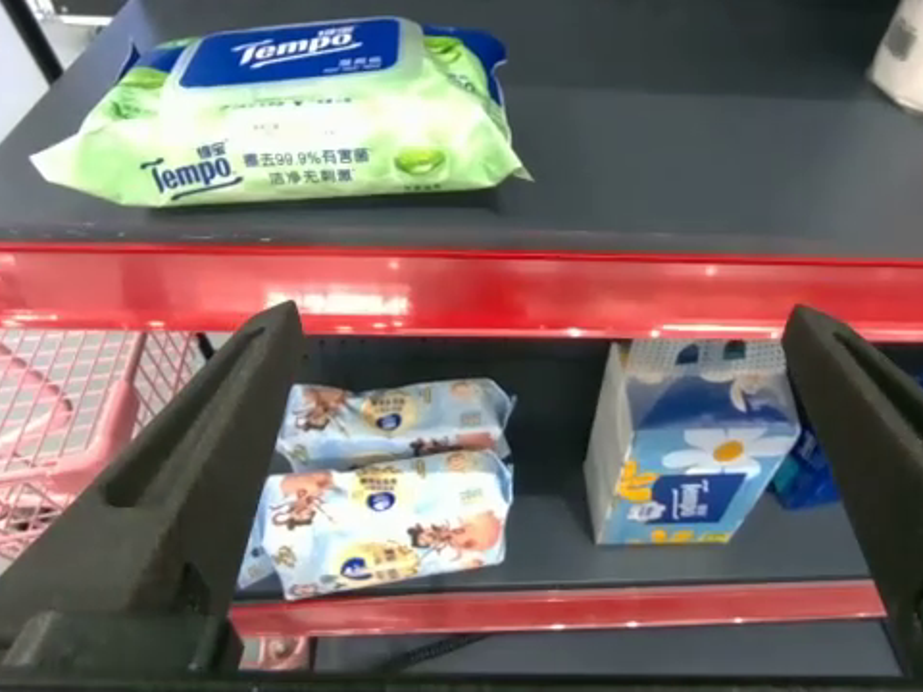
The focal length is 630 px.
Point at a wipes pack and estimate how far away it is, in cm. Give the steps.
Position in the image: (399, 519)
Edges: (366, 467), (382, 583)
Span in the image = sqrt((382 - 366)^2 + (583 - 467)^2) = 117 px
Physical span ≈ 10.6 cm
Distance from the camera = focal length * physical span / span in the image = 630 * 10.6 / 117 = 57.1 cm
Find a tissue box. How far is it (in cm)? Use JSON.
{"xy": [693, 441], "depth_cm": 50.0}
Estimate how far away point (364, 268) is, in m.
0.279
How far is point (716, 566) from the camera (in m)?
0.622
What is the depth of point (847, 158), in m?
0.346
